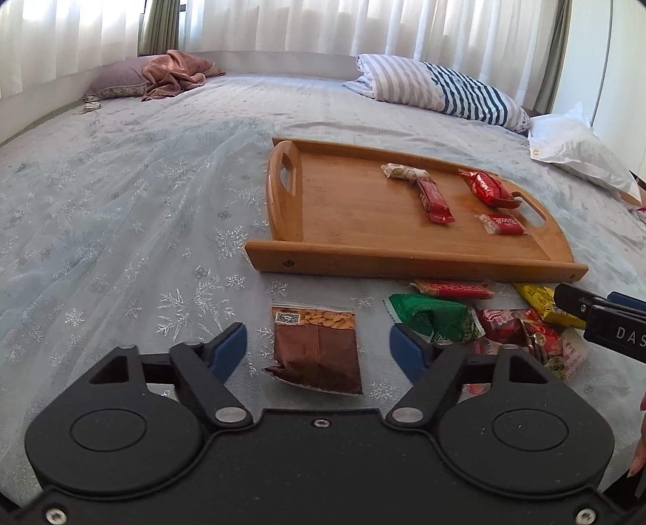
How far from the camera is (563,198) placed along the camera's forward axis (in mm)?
479

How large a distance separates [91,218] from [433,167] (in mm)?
448

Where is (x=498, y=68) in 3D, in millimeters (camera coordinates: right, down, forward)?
(1032, -1091, 1299)

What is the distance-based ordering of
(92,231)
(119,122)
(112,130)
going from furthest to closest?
(119,122) → (112,130) → (92,231)

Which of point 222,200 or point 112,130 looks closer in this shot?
point 222,200

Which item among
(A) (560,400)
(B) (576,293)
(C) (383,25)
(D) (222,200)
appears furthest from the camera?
(C) (383,25)

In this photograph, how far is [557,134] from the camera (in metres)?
0.850

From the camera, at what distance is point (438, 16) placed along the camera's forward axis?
115.8cm

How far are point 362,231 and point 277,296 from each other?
10.4 centimetres

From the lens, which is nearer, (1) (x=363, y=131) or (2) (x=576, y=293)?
(2) (x=576, y=293)

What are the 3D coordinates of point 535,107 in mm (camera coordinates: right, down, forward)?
(1367, -944, 1407)

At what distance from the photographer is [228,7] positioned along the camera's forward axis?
1.132 m

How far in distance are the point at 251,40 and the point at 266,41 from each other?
8.0 cm

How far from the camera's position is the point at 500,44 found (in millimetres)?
1201

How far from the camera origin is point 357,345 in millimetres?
167

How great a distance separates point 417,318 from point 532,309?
0.116 meters

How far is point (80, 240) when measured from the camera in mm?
202

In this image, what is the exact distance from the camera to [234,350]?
0.120 metres

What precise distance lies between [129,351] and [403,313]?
6.25 inches

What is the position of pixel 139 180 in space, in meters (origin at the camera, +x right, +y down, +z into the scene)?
(-0.206, -0.083, 0.288)

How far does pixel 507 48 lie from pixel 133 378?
6.687 feet

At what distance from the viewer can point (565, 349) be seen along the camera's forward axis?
6.51 inches
